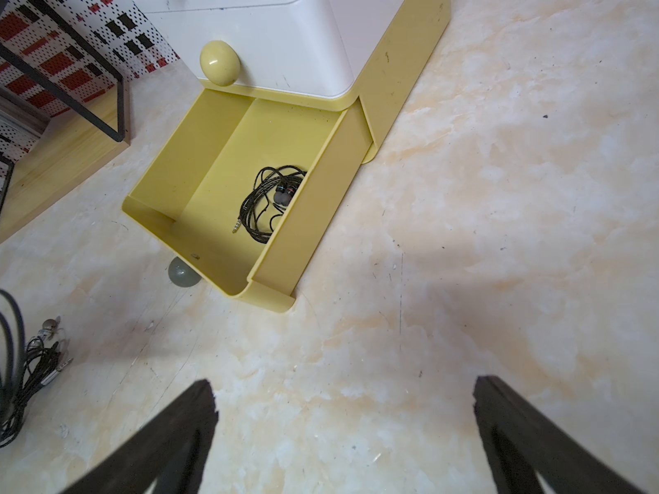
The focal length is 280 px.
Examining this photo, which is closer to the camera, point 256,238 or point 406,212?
point 406,212

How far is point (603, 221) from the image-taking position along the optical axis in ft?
0.569

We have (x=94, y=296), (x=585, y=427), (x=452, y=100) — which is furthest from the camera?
(x=94, y=296)

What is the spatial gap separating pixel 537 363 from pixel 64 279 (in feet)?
1.728

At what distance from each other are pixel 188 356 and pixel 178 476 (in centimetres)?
19.8

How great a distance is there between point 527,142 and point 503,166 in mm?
27

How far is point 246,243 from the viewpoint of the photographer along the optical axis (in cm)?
28.4

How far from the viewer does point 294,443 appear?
19.8 cm

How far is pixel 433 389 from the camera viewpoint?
17.7 cm

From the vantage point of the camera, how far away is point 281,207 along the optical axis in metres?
0.280

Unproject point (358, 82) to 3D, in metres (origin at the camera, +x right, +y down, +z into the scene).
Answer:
(0.021, -0.113, 0.201)

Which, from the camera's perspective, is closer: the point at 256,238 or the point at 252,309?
the point at 252,309

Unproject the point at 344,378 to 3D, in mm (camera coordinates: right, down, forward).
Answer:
(11, 89, 201)

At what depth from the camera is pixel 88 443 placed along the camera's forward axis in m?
0.267

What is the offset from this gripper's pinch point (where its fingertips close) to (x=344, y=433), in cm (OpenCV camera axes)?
(0.5, 6.8, 9.2)

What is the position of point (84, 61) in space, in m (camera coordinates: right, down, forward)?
(-0.487, -0.344, 0.569)

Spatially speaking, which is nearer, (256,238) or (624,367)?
(624,367)

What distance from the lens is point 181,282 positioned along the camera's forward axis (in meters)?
0.258

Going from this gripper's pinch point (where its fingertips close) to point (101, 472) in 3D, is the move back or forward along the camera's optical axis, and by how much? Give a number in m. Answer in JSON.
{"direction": "back", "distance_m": 0.032}

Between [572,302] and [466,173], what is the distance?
4.40 inches

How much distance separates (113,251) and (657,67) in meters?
0.568

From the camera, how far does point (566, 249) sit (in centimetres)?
17.6

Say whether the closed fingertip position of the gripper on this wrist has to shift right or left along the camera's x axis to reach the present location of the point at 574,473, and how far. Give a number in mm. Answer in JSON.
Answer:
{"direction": "right", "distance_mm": 49}

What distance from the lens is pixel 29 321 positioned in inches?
14.95

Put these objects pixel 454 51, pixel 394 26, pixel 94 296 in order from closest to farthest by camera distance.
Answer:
pixel 394 26, pixel 454 51, pixel 94 296

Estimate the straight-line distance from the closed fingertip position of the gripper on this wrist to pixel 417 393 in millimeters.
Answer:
107

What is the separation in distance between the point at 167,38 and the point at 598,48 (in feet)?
1.231
